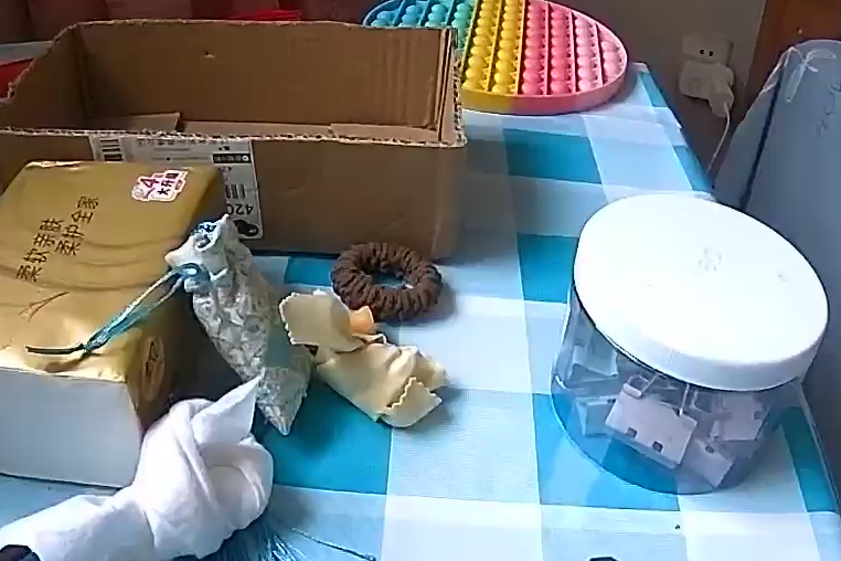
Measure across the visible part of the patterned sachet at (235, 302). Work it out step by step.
Physical size ≈ 7.2 cm
Opposite edges: (187, 240), (306, 393)
Size in pixels = √((306 - 187)² + (393 - 240)²) = 194 px
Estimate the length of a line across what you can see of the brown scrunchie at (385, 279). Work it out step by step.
Physical size ≈ 4.9 cm
Opposite edges: (339, 256), (436, 305)
Size in pixels = √((436 - 339)² + (305 - 256)²) = 109 px
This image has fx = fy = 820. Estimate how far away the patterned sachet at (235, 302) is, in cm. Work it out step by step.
Depth = focal length × physical size / size in pixels = 820 × 7.2 / 194 = 30.4 cm
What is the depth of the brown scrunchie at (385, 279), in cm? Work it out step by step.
Depth = focal length × physical size / size in pixels = 820 × 4.9 / 109 = 36.9 cm
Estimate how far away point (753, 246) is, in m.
0.28
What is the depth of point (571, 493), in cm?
29.4
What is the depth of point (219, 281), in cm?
28.6
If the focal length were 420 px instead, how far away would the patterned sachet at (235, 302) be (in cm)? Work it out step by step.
Depth = focal length × physical size / size in pixels = 420 × 7.2 / 194 = 15.6 cm
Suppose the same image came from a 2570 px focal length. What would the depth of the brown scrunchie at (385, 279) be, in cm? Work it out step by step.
Depth = focal length × physical size / size in pixels = 2570 × 4.9 / 109 = 115.5 cm
